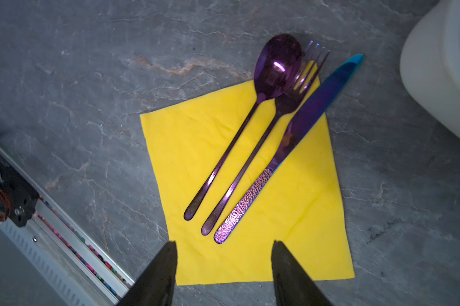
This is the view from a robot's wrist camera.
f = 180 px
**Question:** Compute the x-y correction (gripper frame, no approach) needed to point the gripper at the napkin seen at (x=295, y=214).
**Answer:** 0.076 m to the right, then 0.054 m down

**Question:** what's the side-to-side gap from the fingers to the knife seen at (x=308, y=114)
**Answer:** 0.083 m to the right

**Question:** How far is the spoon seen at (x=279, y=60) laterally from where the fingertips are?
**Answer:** 0.052 m to the right

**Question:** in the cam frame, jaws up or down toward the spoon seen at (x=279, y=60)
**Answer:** up

